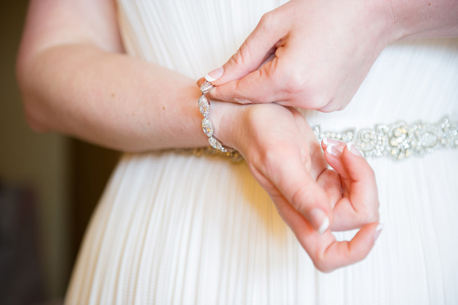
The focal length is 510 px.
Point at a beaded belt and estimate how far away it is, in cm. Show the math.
Pixel: (383, 141)
Edge pixels: (180, 150), (457, 135)
Span in pixels = √((457 − 180)² + (150 − 135)²) = 277 px
Actual span ≈ 25.0 cm
Distance = focal length × actual span / span in pixels = 510 × 25.0 / 277 = 46.0 cm
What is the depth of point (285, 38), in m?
0.39
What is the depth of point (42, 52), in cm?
55.3
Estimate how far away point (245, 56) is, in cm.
40.1
